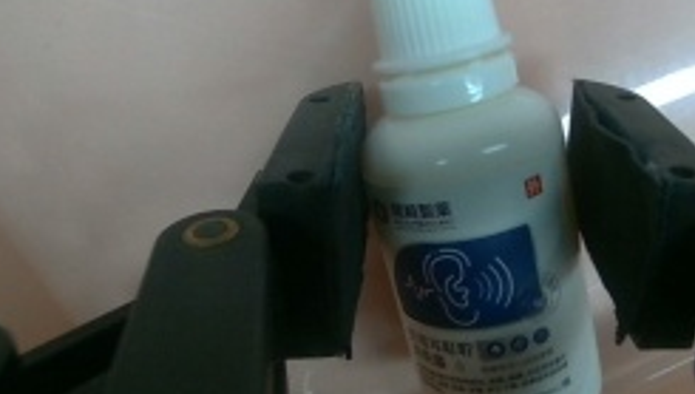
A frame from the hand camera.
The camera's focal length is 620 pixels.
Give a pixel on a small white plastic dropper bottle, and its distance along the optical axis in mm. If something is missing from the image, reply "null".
(475,259), 85 mm
